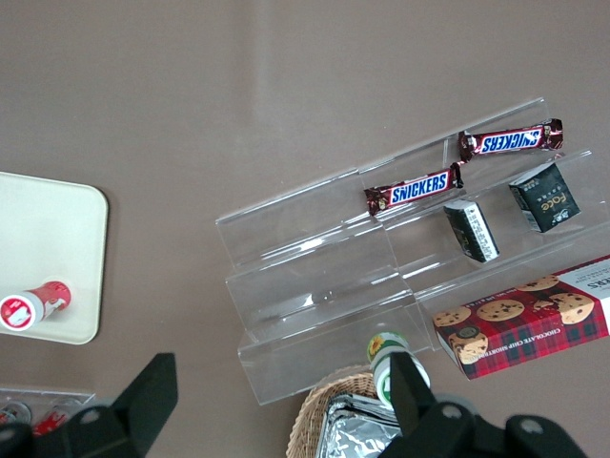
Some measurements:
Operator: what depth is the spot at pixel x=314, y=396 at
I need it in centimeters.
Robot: 52.7 cm
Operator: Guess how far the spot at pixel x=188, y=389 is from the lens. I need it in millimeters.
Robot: 619 mm
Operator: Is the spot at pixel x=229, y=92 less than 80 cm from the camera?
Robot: yes
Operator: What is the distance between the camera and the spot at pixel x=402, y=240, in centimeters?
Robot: 58.0 cm
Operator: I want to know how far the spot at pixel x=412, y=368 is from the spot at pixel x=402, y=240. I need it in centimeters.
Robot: 46.7 cm
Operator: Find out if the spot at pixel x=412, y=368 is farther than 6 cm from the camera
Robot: yes
